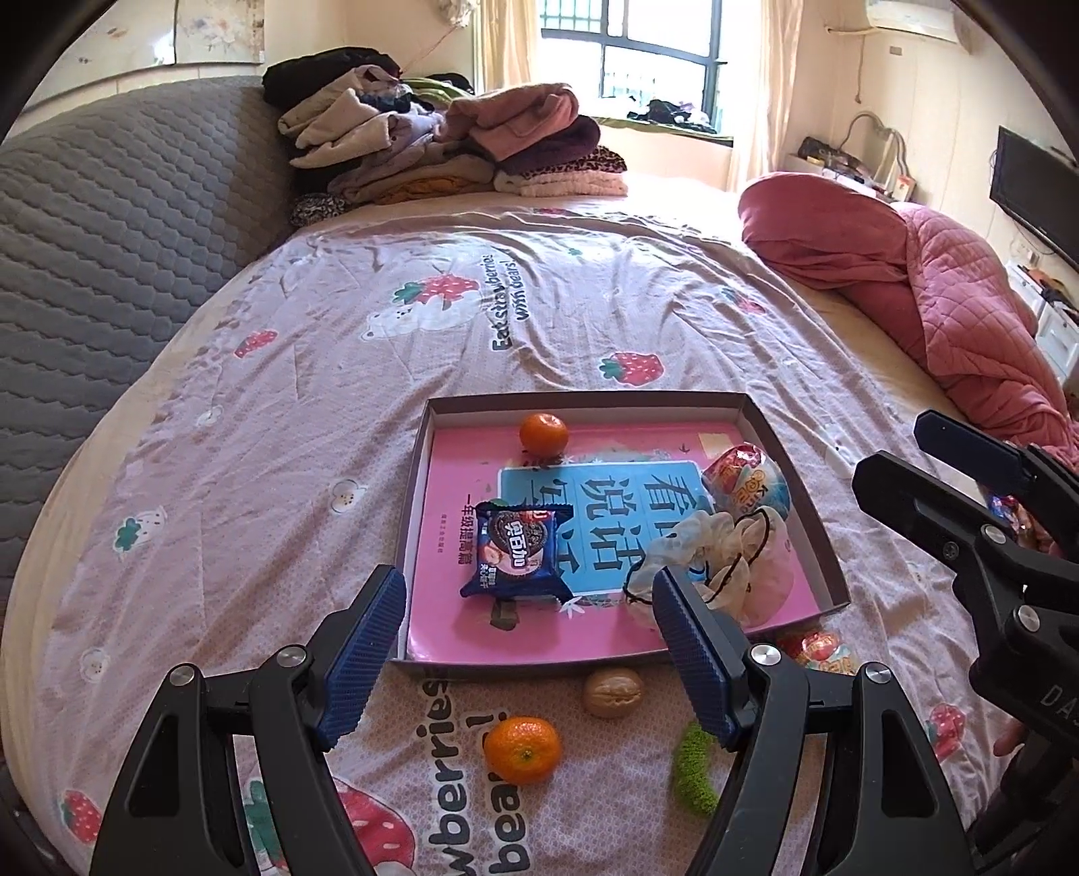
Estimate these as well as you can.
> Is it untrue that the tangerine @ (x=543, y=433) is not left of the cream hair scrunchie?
Yes
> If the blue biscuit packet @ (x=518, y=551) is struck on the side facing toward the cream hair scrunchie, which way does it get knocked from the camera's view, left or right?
Left
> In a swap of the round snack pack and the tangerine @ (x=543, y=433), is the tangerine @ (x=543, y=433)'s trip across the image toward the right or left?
Right
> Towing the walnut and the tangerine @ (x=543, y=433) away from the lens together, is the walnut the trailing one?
Yes
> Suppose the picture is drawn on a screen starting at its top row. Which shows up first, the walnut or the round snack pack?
The round snack pack
